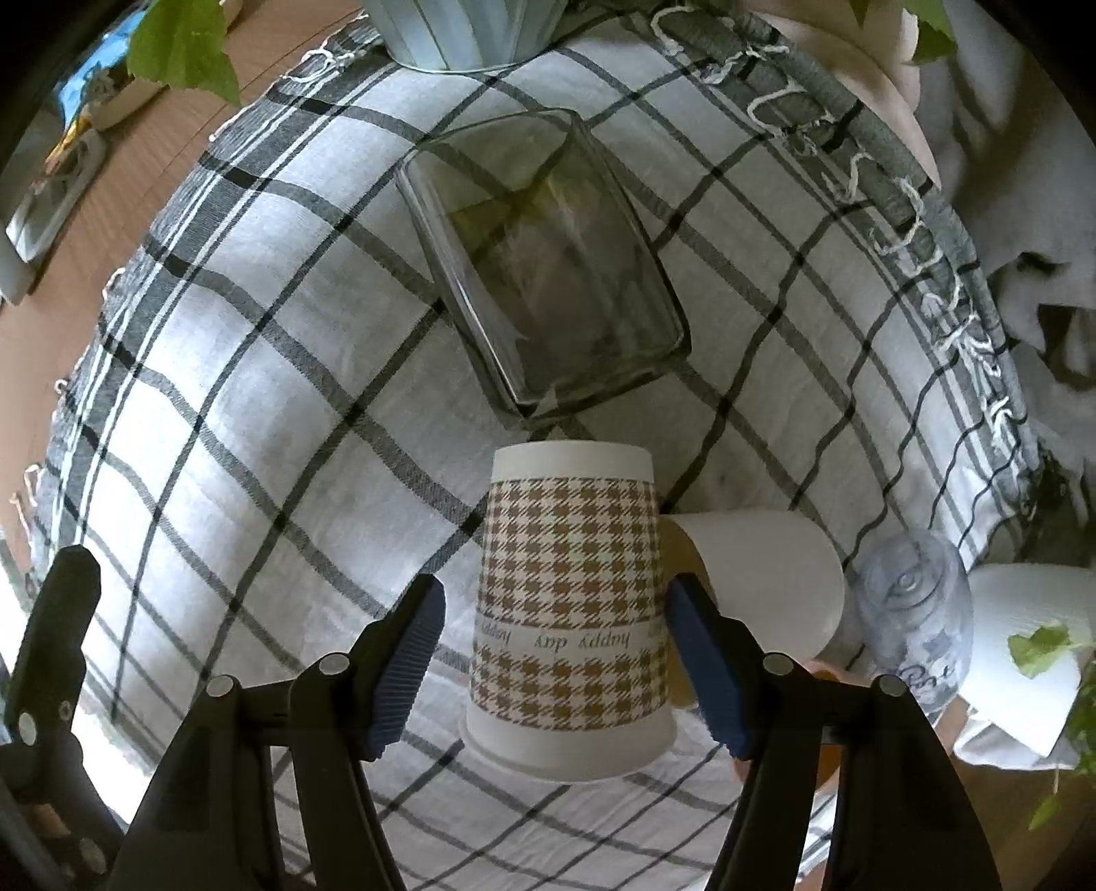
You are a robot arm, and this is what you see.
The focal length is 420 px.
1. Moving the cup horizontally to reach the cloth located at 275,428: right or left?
Left.
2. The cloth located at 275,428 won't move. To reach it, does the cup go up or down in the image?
Up.
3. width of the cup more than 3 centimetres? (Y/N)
Y.
